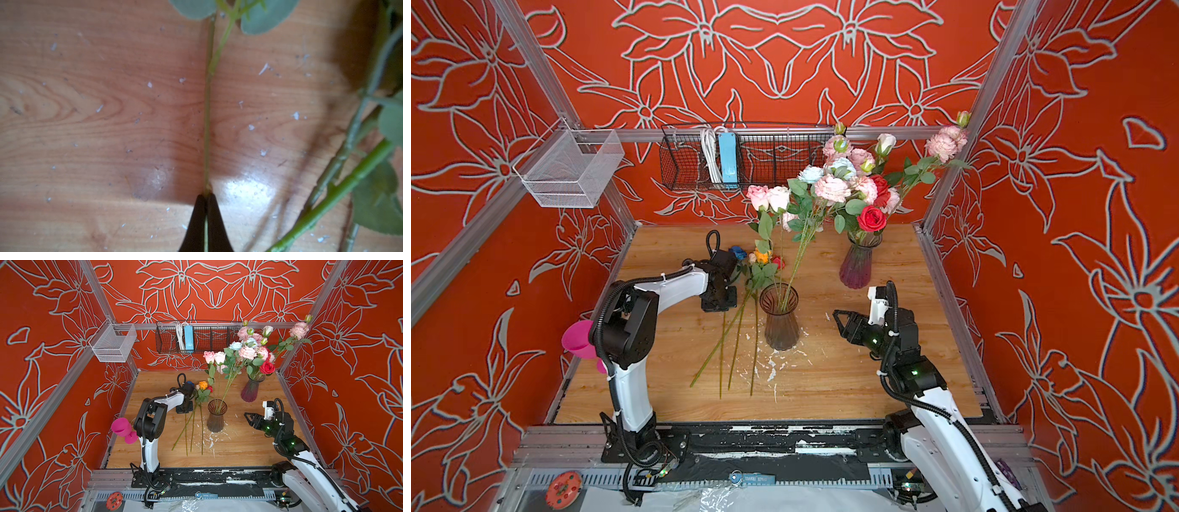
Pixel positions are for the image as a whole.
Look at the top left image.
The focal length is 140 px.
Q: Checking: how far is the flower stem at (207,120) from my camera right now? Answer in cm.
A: 8.5 centimeters
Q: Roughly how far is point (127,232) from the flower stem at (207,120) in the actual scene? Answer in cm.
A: 9.9 centimeters
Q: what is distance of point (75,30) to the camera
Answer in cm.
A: 7.5 centimeters
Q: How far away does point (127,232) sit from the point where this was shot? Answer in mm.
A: 103 millimeters
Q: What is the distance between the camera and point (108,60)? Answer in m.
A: 0.078 meters
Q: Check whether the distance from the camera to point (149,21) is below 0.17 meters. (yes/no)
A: yes
